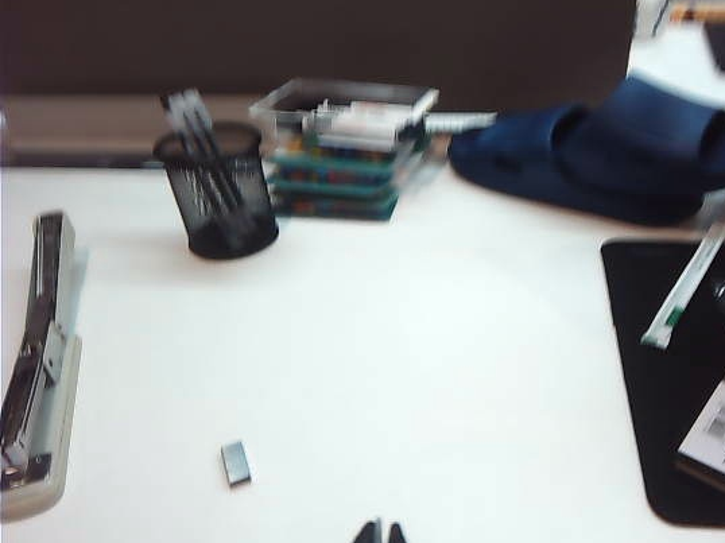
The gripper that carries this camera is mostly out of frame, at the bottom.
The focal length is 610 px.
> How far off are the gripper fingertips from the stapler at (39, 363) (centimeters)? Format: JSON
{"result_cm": 41.2}
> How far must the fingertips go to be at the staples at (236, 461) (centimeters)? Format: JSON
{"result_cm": 30.8}
